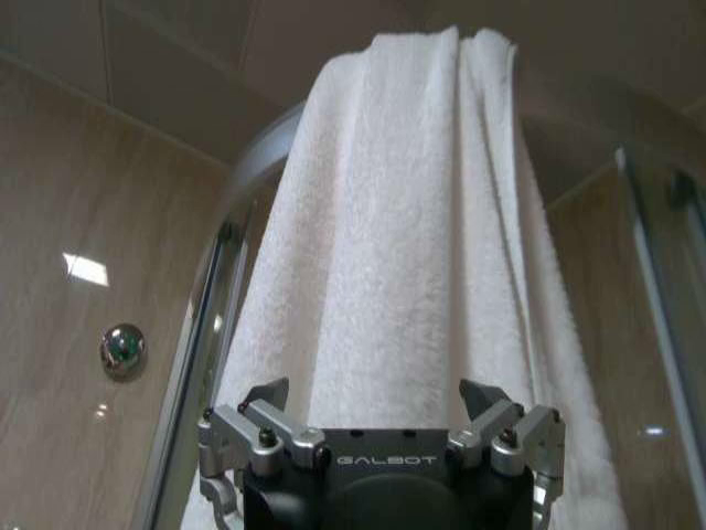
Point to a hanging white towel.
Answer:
(385,232)

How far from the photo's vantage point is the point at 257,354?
0.226 m

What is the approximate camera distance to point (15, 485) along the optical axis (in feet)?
2.447

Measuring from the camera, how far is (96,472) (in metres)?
0.801

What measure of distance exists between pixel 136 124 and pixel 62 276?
40.1 cm

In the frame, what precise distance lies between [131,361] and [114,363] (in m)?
0.037

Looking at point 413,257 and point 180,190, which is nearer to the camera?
point 413,257

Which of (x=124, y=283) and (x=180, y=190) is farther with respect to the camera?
(x=180, y=190)

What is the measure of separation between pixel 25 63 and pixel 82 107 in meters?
0.153

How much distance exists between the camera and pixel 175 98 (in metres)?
1.037

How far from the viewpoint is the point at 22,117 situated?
0.972m

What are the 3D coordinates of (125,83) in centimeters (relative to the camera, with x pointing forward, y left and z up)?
(101.3, 66.1, 39.3)

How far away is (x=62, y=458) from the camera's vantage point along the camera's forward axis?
78.8 centimetres

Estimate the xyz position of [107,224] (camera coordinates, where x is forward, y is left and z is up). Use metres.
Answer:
(0.980, 0.689, 0.089)

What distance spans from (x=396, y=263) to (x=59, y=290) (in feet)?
3.356

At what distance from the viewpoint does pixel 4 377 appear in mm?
758

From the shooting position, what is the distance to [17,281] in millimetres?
856

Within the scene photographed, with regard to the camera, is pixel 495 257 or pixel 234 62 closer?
pixel 495 257
